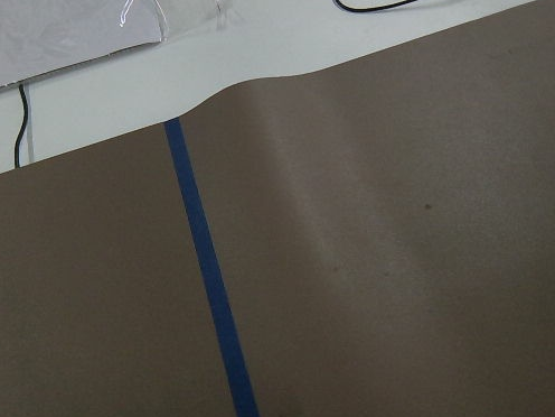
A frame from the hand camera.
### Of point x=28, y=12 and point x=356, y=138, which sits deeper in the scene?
Point x=28, y=12 is the farther one.

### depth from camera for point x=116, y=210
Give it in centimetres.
Roughly 30.3 centimeters.

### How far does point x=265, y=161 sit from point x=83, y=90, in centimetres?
Best guess: 28.0 centimeters.

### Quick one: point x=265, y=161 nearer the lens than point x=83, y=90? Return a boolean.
True

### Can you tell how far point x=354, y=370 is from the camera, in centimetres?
Looks like 24.1 centimeters.

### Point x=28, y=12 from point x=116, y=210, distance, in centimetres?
About 37.3 centimeters.

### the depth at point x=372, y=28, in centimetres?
Roughly 49.5 centimeters.

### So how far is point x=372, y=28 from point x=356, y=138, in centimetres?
Looks like 23.4 centimeters.

